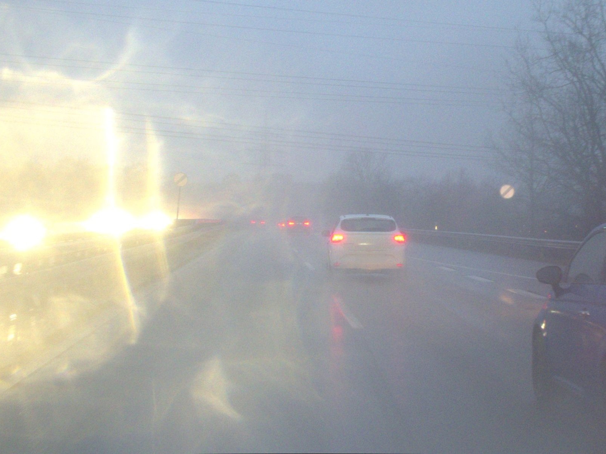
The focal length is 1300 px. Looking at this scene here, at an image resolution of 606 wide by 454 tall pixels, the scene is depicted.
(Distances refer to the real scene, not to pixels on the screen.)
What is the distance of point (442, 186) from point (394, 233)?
27.6 m

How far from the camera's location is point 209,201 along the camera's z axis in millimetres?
53511

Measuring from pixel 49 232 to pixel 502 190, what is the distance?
22150mm

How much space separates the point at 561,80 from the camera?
175 feet

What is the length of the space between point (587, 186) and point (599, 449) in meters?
48.0

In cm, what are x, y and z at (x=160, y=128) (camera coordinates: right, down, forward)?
(-583, -403, 5312)

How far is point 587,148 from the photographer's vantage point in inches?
2110

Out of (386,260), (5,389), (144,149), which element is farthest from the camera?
(144,149)

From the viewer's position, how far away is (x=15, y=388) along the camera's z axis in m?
11.0

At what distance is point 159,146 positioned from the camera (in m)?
53.3

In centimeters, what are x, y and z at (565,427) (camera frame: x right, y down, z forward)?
(139, 105, 685)

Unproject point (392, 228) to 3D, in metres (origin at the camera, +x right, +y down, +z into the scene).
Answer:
(1.87, 0.03, 27.32)

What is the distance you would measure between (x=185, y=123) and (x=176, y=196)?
2.98 metres

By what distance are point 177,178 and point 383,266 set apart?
2719cm

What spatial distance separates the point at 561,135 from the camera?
5367cm

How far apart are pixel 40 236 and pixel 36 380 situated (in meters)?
27.6

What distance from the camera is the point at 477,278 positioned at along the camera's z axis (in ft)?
178

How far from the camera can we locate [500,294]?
5425 centimetres

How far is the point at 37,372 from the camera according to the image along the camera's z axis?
479 inches

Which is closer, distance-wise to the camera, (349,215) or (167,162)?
(349,215)

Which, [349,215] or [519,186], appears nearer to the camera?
[349,215]

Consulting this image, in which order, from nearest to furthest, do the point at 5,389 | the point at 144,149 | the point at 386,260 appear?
the point at 5,389, the point at 386,260, the point at 144,149

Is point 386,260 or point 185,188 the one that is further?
point 185,188
